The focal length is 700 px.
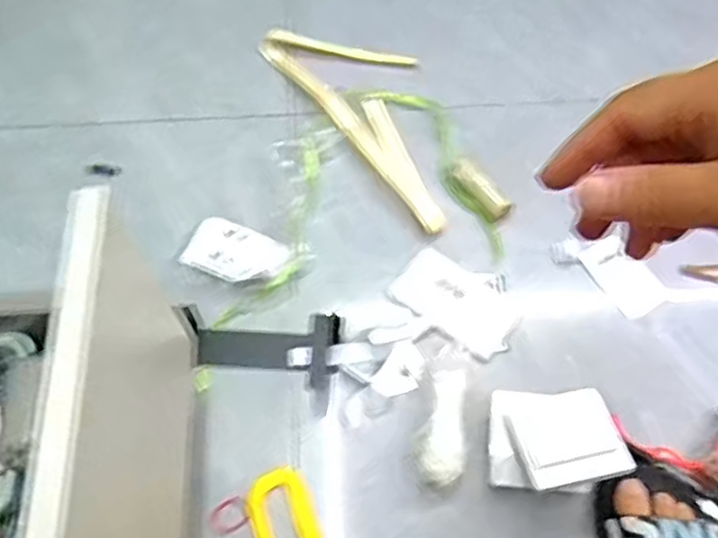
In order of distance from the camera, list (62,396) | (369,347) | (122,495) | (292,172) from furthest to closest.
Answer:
1. (292,172)
2. (369,347)
3. (122,495)
4. (62,396)

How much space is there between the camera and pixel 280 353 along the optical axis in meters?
0.766

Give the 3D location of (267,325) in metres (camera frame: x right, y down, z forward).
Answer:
(-0.101, 0.062, 0.772)

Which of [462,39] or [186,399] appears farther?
[462,39]

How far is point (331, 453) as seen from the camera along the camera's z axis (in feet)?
2.318

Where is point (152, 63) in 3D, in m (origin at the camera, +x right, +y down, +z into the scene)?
(-0.303, -0.302, 1.028)

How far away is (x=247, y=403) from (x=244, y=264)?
157mm

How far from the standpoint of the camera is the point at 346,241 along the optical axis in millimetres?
830

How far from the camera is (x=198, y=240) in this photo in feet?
2.688

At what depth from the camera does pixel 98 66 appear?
1035mm

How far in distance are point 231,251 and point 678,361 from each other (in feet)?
1.696

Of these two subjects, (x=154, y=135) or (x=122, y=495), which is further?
(x=154, y=135)

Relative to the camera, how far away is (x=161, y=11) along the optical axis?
3.548 feet

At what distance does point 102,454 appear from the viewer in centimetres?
58.1

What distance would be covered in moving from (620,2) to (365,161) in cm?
53.5

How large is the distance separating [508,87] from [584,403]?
504 millimetres

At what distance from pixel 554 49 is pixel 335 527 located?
0.743 m

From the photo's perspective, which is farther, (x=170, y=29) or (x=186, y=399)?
(x=170, y=29)

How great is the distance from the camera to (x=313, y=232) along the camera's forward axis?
2.725 ft

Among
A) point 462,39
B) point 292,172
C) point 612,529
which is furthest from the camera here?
point 462,39

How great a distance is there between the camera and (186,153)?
2.891ft

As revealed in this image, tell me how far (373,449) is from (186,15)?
2.411ft

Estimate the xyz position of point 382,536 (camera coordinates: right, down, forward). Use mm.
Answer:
(22, 257, 670)
